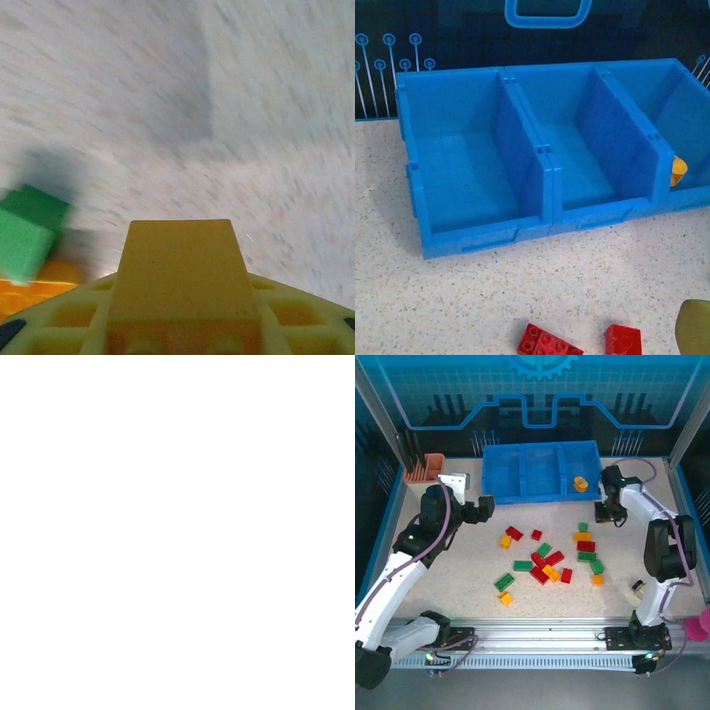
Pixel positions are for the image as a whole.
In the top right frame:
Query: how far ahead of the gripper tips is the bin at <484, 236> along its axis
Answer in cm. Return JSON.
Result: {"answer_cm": 23.7}
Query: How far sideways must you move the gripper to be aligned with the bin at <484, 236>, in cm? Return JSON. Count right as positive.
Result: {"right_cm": -2.4}
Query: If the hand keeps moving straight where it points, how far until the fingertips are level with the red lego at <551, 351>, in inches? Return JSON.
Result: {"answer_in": 6.6}
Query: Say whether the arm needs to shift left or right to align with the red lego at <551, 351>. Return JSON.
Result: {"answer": "right"}
